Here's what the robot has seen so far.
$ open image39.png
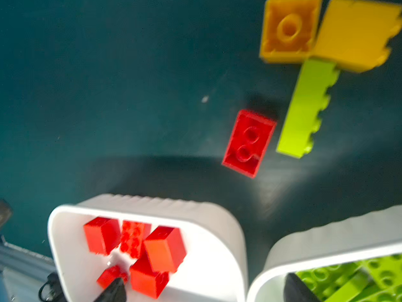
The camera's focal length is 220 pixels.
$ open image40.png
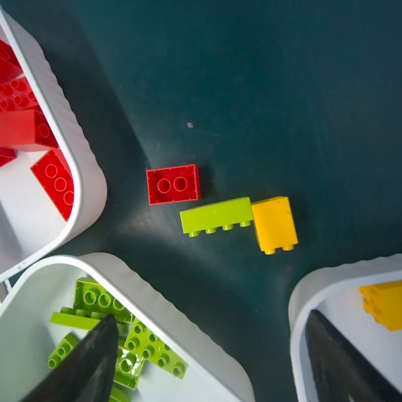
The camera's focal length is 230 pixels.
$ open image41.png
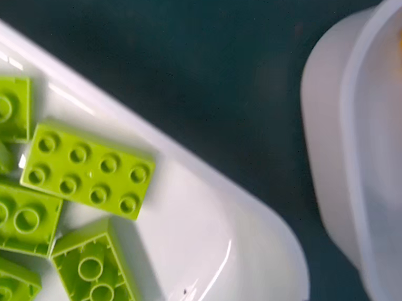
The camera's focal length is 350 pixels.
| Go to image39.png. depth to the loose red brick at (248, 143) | 18.8 centimeters. |
